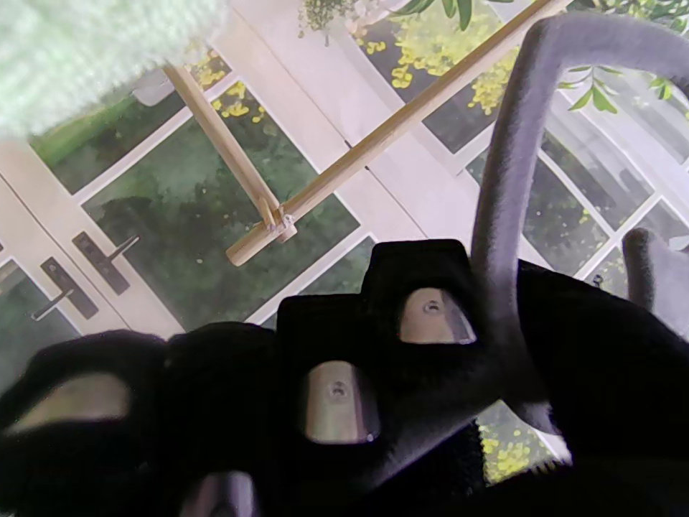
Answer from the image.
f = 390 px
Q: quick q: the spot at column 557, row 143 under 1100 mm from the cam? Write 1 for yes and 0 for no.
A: 1
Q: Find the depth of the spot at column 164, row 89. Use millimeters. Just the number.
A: 406
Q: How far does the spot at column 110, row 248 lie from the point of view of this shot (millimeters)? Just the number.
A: 396
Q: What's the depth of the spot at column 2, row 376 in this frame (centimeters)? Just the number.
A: 38.5
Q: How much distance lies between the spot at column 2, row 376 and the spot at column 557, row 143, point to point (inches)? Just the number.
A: 26.2
